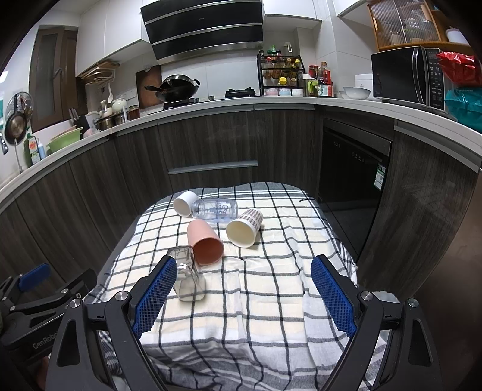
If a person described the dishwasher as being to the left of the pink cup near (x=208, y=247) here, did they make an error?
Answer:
Yes.
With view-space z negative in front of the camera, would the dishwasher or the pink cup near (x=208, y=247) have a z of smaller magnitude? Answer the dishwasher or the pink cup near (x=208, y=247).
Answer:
The pink cup.
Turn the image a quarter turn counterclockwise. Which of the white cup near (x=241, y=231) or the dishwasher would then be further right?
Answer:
The white cup.
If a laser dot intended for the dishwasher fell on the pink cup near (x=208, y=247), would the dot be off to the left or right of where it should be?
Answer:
Left.
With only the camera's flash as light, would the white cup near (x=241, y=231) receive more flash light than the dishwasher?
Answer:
Yes.
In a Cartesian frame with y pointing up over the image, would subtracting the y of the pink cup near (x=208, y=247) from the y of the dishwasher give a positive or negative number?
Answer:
Positive.
